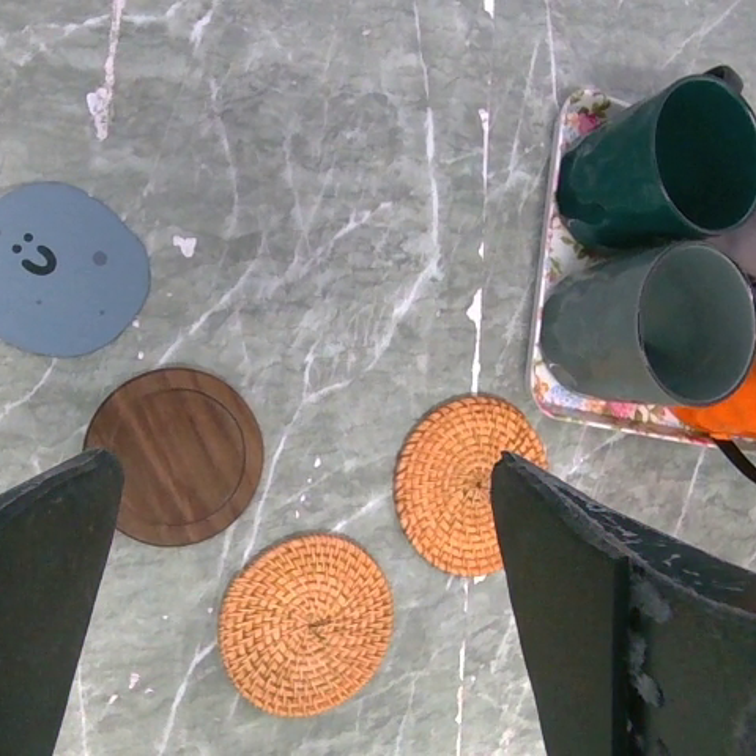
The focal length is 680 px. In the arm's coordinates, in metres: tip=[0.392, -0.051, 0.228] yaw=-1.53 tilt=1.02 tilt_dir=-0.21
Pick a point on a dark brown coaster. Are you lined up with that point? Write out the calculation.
Dark brown coaster: at (175, 421)
Where the gripper would land if lowered straight down: (160, 446)
Offset right in the picture: about 0.008 m
Offset up in the picture: about 0.013 m
Picture right, in the arm's axes = (cos(yaw), sin(yaw)) = (cos(-1.53), sin(-1.53)) = (0.041, -0.999)
Picture up, in the arm's axes = (-sin(yaw), cos(yaw)) = (0.999, 0.041)
Move = offset right * picture right + offset up * picture up = 0.008 * (0.041, -0.999) + 0.013 * (0.999, 0.041) = (0.013, -0.007) m
New position = tip + move = (0.392, -0.051) + (0.013, -0.007) = (0.405, -0.058) m
Length of the move = sqrt(0.013^2 + (-0.007)^2) = 0.015 m
Lined up (within 0.02 m)? 0.015 < 0.02, so yes
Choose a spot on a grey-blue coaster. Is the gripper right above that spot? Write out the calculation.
Grey-blue coaster: at (49, 260)
Where the gripper would land if lowered straight down: (160, 446)
Offset right in the picture: about -0.055 m
Offset up in the picture: about 0.089 m
Picture right, in the arm's axes = (cos(yaw), sin(yaw)) = (cos(-1.53), sin(-1.53)) = (0.041, -0.999)
Picture up, in the arm's axes = (-sin(yaw), cos(yaw)) = (0.999, 0.041)
Move = offset right * picture right + offset up * picture up = -0.055 * (0.041, -0.999) + 0.089 * (0.999, 0.041) = (0.087, 0.059) m
New position = tip + move = (0.392, -0.051) + (0.087, 0.059) = (0.479, 0.008) m
Length of the move = sqrt(0.087^2 + 0.059^2) = 0.105 m
Lined up (within 0.02 m)? 0.105 >= 0.02, so no
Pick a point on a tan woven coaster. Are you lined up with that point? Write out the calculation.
Tan woven coaster: at (304, 613)
Where the gripper would land if lowered straight down: (160, 446)
Offset right in the picture: about 0.080 m
Offset up in the picture: about -0.090 m
Picture right, in the arm's axes = (cos(yaw), sin(yaw)) = (cos(-1.53), sin(-1.53)) = (0.041, -0.999)
Picture up, in the arm's axes = (-sin(yaw), cos(yaw)) = (0.999, 0.041)
Move = offset right * picture right + offset up * picture up = 0.080 * (0.041, -0.999) + (-0.090) * (0.999, 0.041) = (-0.087, -0.084) m
New position = tip + move = (0.392, -0.051) + (-0.087, -0.084) = (0.305, -0.135) m
Length of the move = sqrt((-0.087)^2 + (-0.084)^2) = 0.121 m
Lined up (within 0.02 m)? 0.121 >= 0.02, so no
